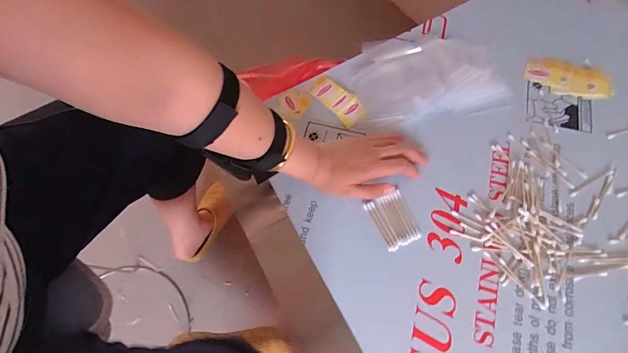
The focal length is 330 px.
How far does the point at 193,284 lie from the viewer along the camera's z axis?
0.868m

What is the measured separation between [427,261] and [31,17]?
0.451 metres

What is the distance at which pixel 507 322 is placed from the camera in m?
0.398

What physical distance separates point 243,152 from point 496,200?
34.4cm

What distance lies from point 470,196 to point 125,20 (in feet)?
1.424

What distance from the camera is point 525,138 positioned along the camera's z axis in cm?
49.1

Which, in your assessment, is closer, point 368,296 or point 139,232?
point 368,296

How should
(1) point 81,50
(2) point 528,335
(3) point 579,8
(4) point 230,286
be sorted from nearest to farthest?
(1) point 81,50, (2) point 528,335, (3) point 579,8, (4) point 230,286

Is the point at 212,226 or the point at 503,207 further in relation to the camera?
the point at 212,226

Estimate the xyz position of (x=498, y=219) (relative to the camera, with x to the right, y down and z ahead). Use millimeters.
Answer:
(241, 57, 436)

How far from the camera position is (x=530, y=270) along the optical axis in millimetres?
412

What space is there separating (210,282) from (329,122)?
1.953 feet

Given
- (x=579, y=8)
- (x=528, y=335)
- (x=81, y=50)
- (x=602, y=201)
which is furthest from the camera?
(x=579, y=8)

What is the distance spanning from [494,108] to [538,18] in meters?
0.367

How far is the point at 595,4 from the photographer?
2.194 feet

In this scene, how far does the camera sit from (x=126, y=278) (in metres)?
0.872

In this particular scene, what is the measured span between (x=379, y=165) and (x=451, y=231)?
12.9cm

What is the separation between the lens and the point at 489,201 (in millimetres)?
455

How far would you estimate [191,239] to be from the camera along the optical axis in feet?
2.685

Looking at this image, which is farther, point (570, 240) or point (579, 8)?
point (579, 8)

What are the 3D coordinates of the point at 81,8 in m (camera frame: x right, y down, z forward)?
(-0.145, -0.104, 0.205)

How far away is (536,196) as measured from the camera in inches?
17.78

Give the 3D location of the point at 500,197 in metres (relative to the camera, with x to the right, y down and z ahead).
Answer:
(0.255, 0.029, 0.455)
